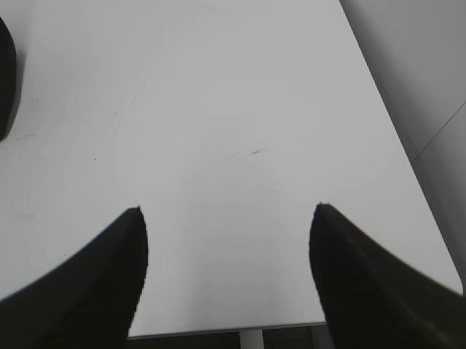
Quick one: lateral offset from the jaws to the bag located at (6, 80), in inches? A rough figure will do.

left by 9 in

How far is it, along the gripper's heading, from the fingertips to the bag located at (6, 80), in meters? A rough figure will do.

0.29 m

